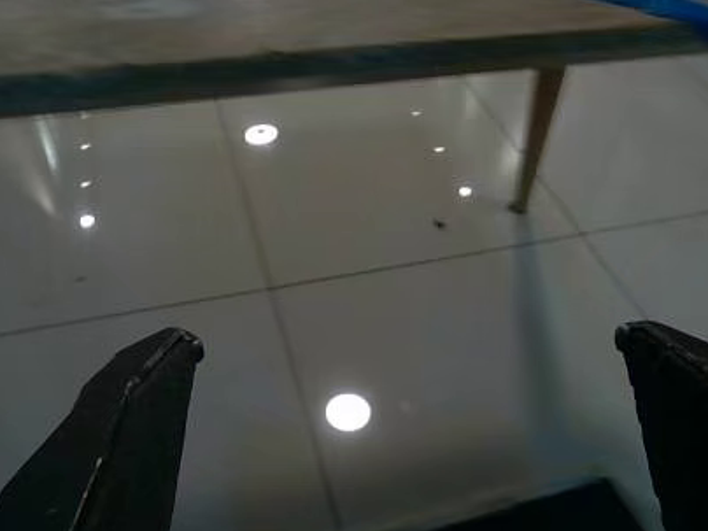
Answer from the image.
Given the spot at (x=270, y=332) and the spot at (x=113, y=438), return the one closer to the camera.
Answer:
the spot at (x=113, y=438)
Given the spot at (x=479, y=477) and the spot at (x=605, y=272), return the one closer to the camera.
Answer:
the spot at (x=479, y=477)
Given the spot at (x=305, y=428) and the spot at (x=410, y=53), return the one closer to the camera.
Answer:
the spot at (x=410, y=53)
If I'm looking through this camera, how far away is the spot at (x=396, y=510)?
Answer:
84.6 cm
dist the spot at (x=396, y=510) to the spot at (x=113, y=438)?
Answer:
81.1 cm
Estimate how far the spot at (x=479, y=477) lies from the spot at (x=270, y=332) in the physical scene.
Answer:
35.4 cm
